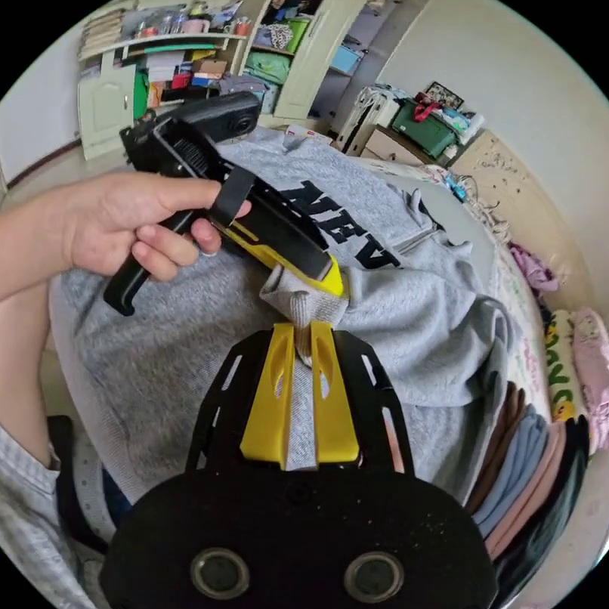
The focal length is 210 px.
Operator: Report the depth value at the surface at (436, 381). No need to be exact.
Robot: Approximately 214 mm.
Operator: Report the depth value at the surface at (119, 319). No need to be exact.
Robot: Approximately 142 mm.
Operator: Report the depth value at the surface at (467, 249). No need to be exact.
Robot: Approximately 454 mm.
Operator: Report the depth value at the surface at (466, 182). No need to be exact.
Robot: Approximately 1325 mm.
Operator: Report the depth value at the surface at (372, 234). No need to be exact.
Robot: Approximately 334 mm.
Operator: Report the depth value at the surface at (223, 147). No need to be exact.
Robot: Approximately 340 mm.
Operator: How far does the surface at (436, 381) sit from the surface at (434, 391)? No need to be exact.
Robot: Approximately 13 mm.
